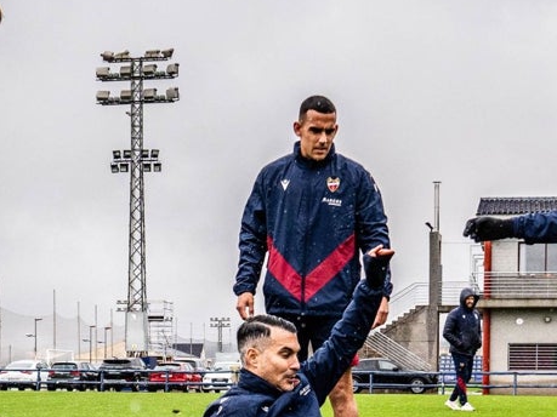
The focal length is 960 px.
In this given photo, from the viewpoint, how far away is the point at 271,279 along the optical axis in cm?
646

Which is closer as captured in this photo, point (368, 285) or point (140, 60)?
point (368, 285)

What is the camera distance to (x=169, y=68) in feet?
142

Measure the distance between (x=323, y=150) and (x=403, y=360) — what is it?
4203cm

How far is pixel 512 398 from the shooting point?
1050 inches

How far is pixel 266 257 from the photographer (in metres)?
6.67

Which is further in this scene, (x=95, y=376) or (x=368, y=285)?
(x=95, y=376)

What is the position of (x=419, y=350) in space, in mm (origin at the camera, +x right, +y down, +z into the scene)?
(7309, 7441, 49888)

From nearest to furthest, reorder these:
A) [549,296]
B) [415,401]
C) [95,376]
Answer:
1. [415,401]
2. [95,376]
3. [549,296]

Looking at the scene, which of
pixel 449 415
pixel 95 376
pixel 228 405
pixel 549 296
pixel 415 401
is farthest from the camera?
pixel 549 296

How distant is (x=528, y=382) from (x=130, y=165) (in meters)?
19.3

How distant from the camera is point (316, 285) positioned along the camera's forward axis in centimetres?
633

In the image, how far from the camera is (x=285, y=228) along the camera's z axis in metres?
6.42

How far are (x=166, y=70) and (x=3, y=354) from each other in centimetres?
4313

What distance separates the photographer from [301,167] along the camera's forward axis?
6484 mm

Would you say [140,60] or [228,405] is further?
[140,60]

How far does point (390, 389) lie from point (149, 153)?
1611cm

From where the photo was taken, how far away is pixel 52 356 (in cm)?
6701

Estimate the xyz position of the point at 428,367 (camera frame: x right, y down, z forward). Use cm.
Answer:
(732, 780, 4670)

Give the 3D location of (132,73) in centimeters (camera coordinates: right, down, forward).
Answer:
(-649, -597, 4327)

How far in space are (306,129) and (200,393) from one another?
81.2 ft

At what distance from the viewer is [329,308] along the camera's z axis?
6290 mm

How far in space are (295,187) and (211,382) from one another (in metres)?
25.7
